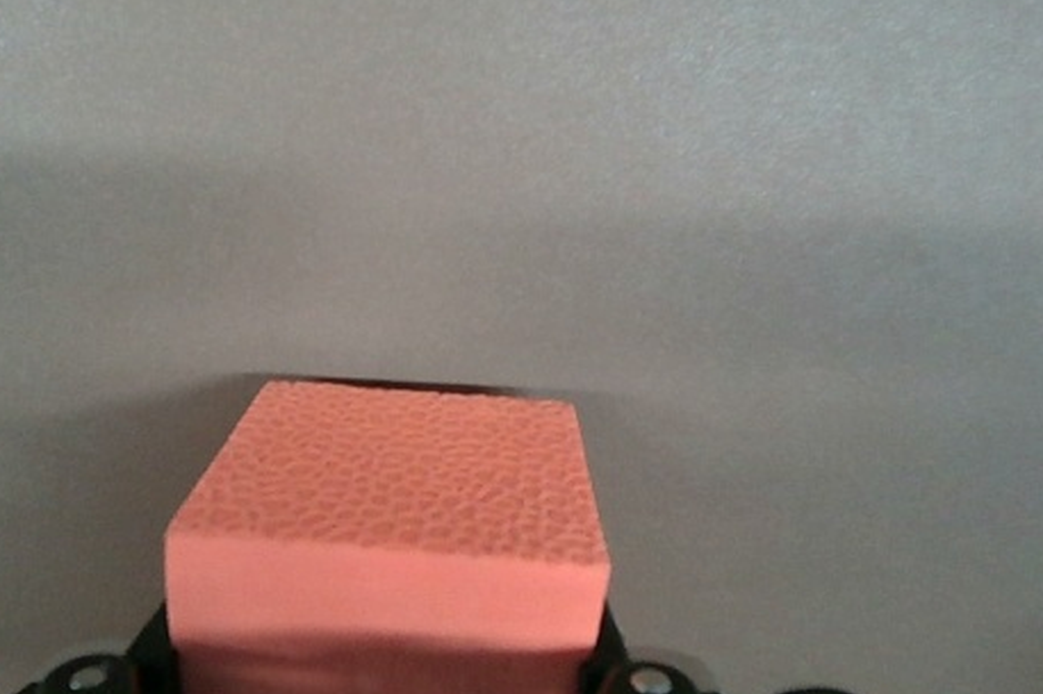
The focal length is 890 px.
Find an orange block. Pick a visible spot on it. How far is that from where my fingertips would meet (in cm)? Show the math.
Where the fingertips would meet: pixel (393, 625), depth ≈ 16.4 cm
Orange block: pixel (388, 560), depth ≈ 11.8 cm
Ahead = object depth - fingertip depth = 11.8 - 16.4 = -4.6 cm
Right of the fingertips ≈ 0.2 cm
Down from the fingertips ≈ -2.6 cm
Total distance = √(ahead² + right² + down²) = √((-4.6)² + 0.2² + (-2.6)²) = 5.3 cm
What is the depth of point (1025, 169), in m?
0.19
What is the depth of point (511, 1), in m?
0.17
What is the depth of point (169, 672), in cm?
12.3
